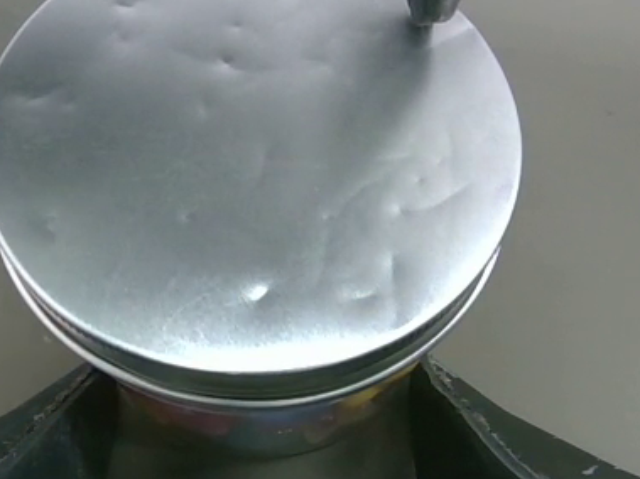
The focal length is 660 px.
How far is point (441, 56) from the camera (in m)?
0.103
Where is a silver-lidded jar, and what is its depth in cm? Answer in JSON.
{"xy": [249, 176], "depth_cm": 9.4}
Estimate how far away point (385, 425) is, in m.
0.149
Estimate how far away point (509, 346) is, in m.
0.155
